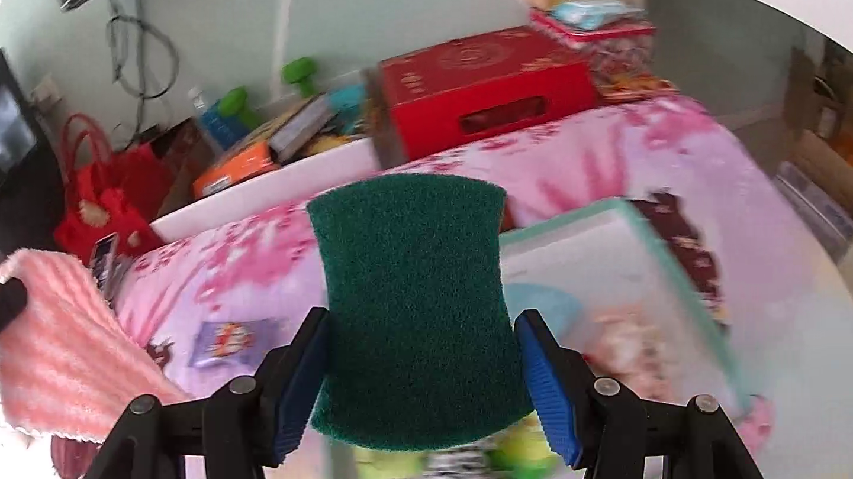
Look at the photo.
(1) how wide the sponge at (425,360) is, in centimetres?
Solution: 5.6
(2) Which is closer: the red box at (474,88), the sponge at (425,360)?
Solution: sponge
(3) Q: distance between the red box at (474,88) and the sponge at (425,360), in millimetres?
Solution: 481
